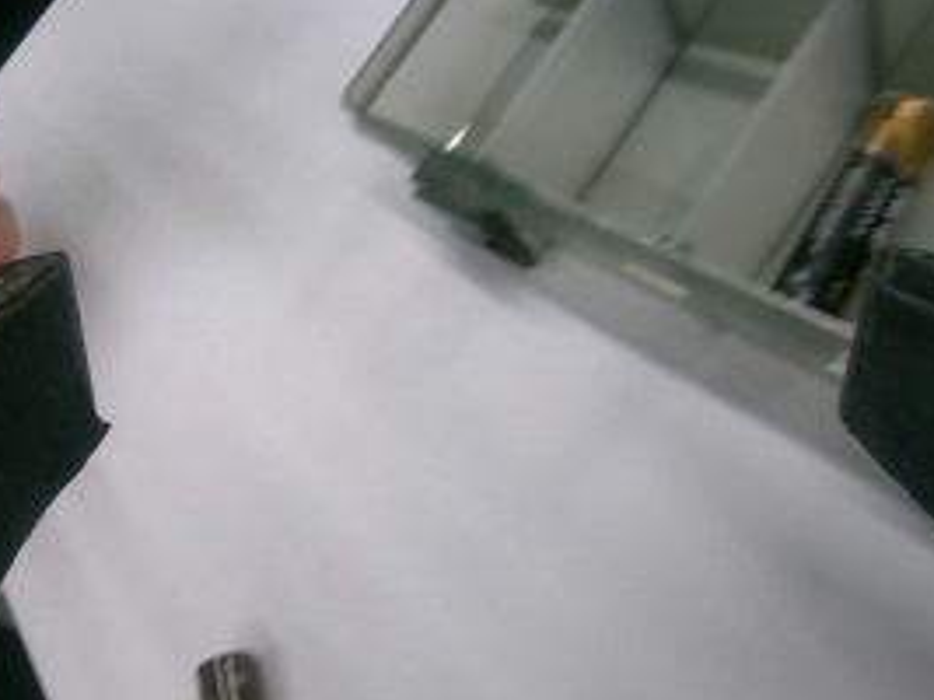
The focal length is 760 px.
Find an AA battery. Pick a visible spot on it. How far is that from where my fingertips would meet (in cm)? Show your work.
Where the fingertips would meet: pixel (467, 348), depth ≈ 11.2 cm
AA battery: pixel (900, 138), depth ≈ 14.8 cm
Forward = object depth − fingertip depth = 14.8 − 11.2 = 3.6 cm
Right of the fingertips ≈ 8.8 cm
Down from the fingertips ≈ -3.9 cm
Total distance = √(forward² + right² + down²) = √(3.6² + 8.8² + (-3.9)²) = 10.3 cm
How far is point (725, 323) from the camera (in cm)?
16.3
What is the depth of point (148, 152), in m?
0.31
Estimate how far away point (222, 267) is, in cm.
25.9
